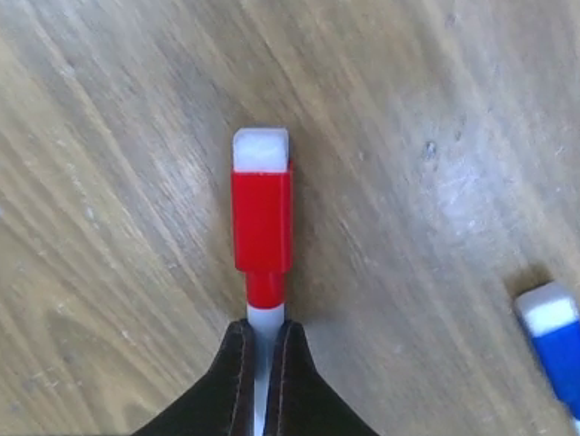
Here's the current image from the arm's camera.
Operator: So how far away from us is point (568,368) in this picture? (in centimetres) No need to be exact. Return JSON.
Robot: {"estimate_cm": 14}
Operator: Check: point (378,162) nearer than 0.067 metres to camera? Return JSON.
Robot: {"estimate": false}
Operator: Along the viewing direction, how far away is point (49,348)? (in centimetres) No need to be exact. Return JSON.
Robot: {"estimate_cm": 16}
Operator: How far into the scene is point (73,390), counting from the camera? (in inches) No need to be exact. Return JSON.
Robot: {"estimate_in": 6}
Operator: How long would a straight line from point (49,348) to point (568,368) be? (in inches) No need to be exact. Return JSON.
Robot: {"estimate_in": 5}
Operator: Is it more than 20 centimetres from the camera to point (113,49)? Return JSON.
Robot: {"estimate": false}
